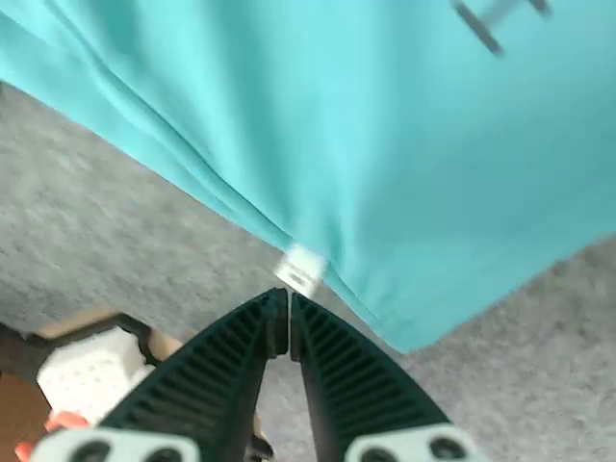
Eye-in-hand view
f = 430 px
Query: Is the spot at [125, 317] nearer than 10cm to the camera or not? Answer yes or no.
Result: no
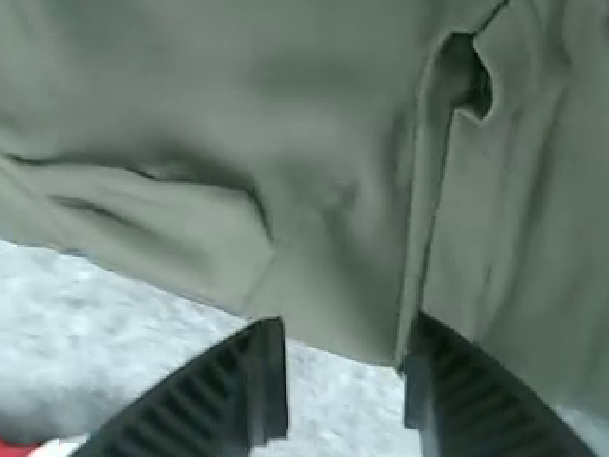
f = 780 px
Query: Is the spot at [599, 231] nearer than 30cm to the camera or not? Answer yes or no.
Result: yes
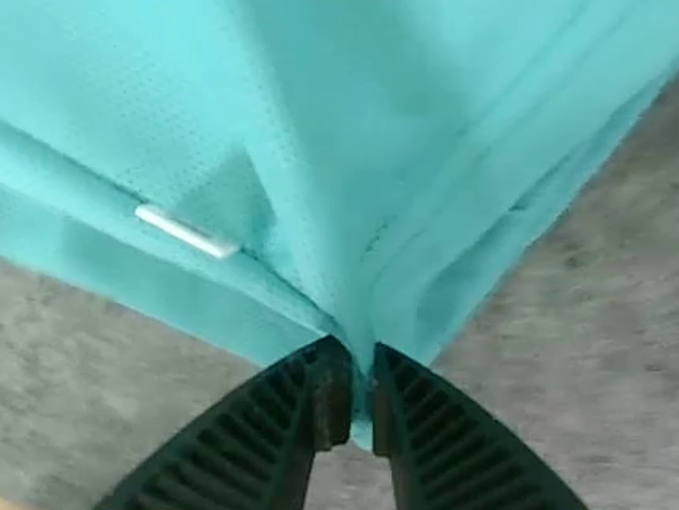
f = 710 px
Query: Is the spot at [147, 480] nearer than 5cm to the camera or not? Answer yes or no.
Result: no
